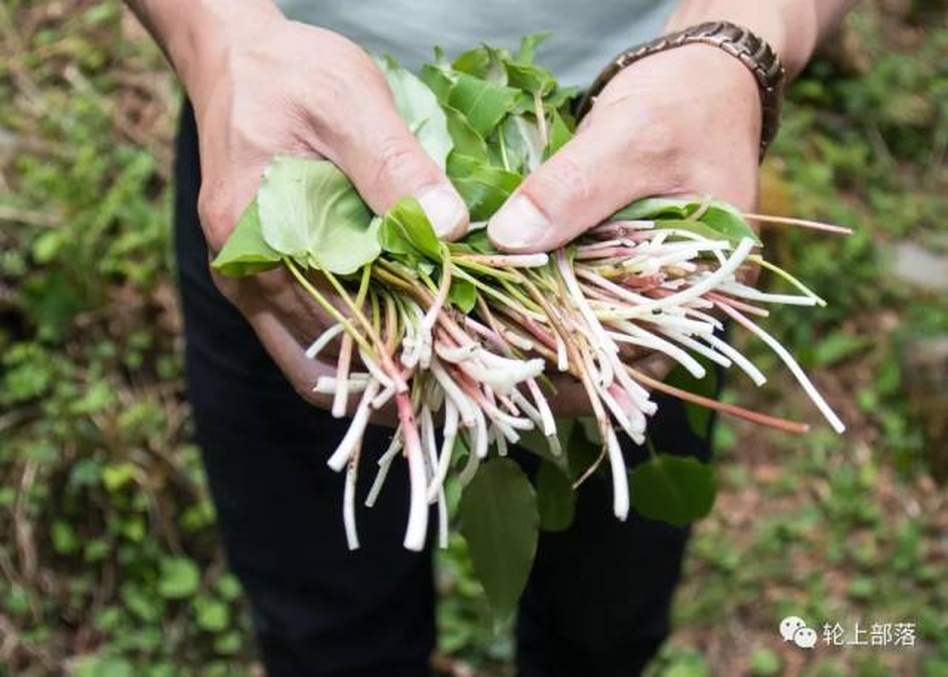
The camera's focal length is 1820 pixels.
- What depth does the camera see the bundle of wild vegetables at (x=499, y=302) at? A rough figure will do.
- Estimated at 0.60 metres.
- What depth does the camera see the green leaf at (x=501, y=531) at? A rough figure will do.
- Estimated at 0.63 metres.
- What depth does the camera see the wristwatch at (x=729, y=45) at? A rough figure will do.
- Estimated at 0.65 metres.
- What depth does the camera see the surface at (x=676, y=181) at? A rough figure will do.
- Estimated at 0.62 metres.
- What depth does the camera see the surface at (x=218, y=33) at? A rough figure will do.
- Estimated at 0.64 metres.
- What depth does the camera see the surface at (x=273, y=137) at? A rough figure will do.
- Estimated at 0.61 metres.
